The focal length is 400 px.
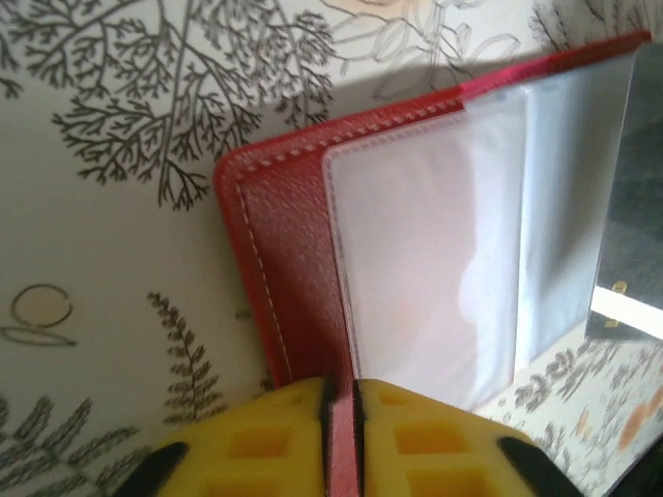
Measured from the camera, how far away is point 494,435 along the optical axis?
6.4 centimetres

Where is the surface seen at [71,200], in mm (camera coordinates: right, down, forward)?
(-39, -7, 60)

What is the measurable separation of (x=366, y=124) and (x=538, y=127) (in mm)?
60

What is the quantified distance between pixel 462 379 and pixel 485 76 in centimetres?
8.9

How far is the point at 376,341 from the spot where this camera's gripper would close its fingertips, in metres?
0.015

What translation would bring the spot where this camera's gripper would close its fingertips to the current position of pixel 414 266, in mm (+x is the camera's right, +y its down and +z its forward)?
(17, -30, 3)

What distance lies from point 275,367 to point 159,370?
23 millimetres

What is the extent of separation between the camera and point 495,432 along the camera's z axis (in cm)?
6.6

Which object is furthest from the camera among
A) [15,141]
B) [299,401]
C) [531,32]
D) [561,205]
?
[561,205]

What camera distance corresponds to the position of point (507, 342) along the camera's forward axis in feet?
0.454

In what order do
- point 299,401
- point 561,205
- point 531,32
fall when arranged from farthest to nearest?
point 561,205
point 531,32
point 299,401

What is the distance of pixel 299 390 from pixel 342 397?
0.061 feet

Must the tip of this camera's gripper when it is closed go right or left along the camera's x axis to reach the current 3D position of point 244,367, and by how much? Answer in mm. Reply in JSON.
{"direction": "left", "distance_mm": 21}

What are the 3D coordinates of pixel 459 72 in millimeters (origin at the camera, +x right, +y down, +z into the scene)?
(30, -43, 97)

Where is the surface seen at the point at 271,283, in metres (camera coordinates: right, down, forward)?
(-0.012, 0.006, 0.077)

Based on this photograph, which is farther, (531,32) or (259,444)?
(531,32)

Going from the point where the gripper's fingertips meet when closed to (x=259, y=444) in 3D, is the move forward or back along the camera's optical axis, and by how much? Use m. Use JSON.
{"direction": "back", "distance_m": 0.021}

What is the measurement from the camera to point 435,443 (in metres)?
0.072

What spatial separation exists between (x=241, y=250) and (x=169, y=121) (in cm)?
2.4

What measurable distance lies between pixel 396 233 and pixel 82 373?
0.066 m

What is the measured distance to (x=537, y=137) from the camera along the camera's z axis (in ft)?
0.366

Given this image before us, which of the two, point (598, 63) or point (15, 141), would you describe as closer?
point (15, 141)

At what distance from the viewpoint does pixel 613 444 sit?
0.275 m

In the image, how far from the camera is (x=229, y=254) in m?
0.077

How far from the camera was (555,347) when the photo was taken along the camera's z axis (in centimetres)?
17.3

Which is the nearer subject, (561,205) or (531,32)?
(531,32)

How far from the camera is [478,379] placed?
0.441 ft
